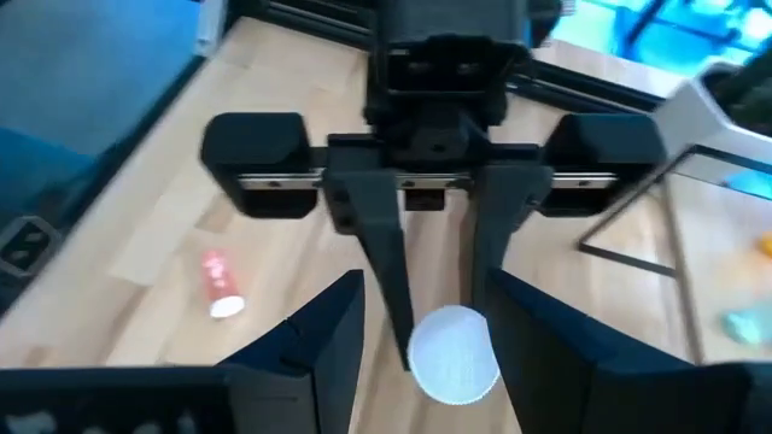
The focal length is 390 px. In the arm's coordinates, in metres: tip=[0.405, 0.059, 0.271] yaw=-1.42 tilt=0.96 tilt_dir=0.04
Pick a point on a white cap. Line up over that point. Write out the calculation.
White cap: at (451, 357)
Where the gripper would land: (353, 414)
Offset right in the picture ≈ 0.013 m
Offset up in the picture ≈ -0.012 m (measured in the arm's xy plane; from this camera angle, the point appears above the landing spot)
Picture right, in the arm's axes = (cos(yaw), sin(yaw)) = (cos(-1.42), sin(-1.42)) = (0.150, -0.989)
Picture up, in the arm's axes = (-sin(yaw), cos(yaw)) = (0.989, 0.150)
Move = offset right × picture right + offset up × picture up = 0.013 × (0.150, -0.989) + (-0.012) × (0.989, 0.150) = (-0.010, -0.015) m
Target = tip + move = (0.405, 0.059) + (-0.010, -0.015) = (0.395, 0.044) m
Distance to move = √((-0.010)² + (-0.015)²) = 0.018 m
Lined up to begin with (within 0.02 m)? 0.018 < 0.02, so yes
